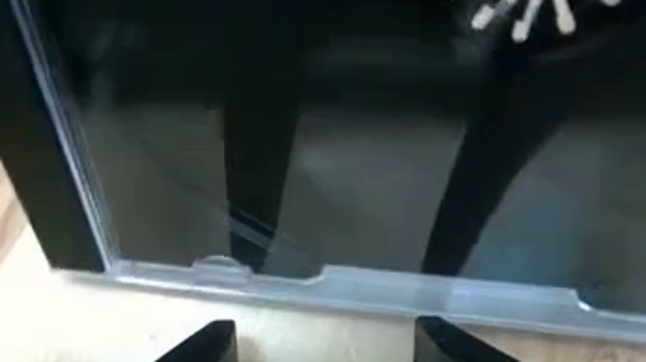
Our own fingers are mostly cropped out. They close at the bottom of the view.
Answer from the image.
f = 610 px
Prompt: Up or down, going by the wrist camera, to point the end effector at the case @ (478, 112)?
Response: up

